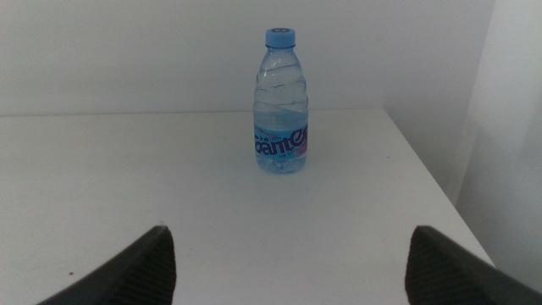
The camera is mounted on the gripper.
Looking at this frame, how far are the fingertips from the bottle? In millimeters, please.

About 310 mm from the bottle.

